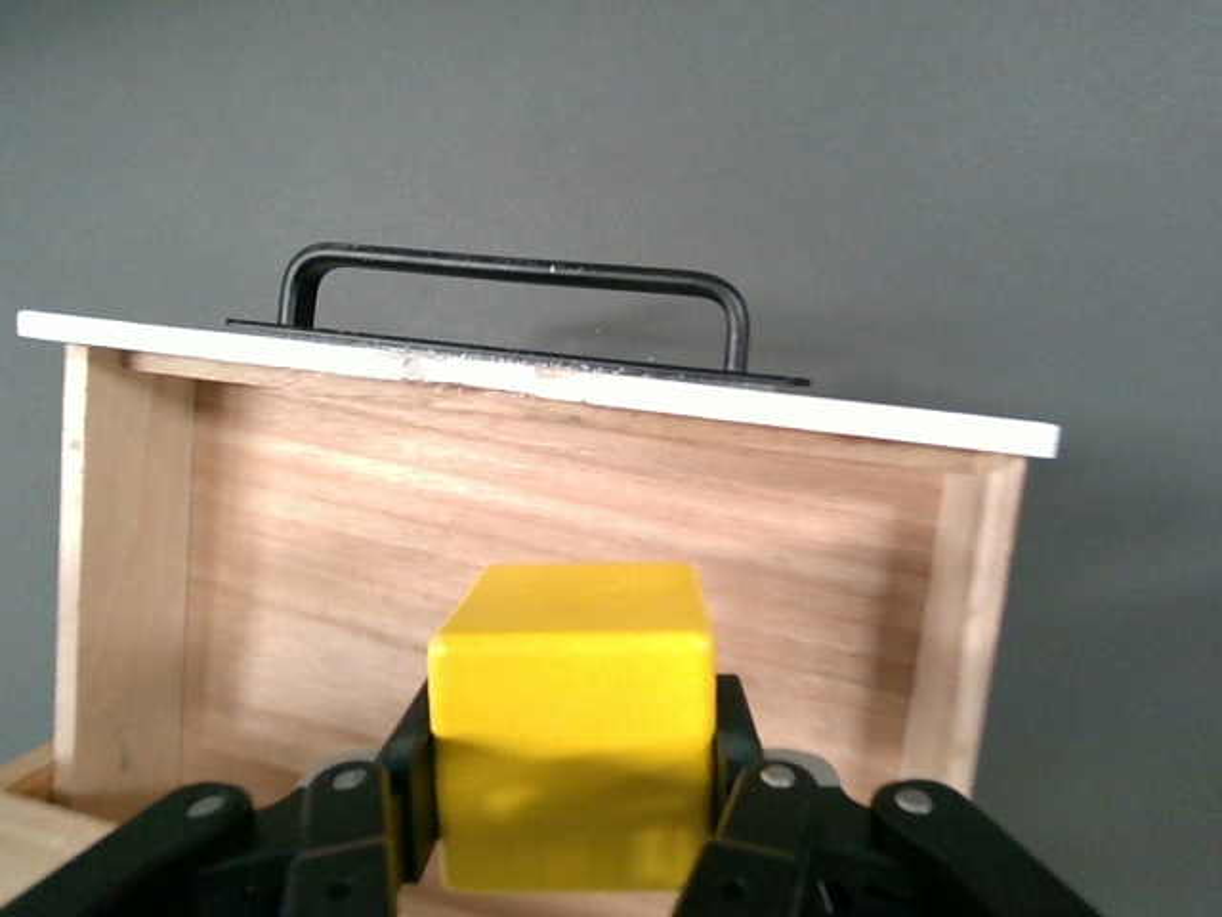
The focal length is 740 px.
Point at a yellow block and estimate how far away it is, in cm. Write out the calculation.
Location: (569, 669)
Edges: (433, 729), (713, 725)
Size in pixels = √((713 − 433)² + (729 − 725)²) = 280 px
Real size ≈ 4.9 cm
Distance = focal length × real size / size in pixels = 740 × 4.9 / 280 = 13.0 cm
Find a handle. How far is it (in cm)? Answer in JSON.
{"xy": [312, 262], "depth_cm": 25.1}
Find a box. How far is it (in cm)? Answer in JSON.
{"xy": [287, 507], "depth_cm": 29.6}
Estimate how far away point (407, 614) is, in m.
0.29
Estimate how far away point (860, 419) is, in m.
0.19
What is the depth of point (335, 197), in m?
0.40
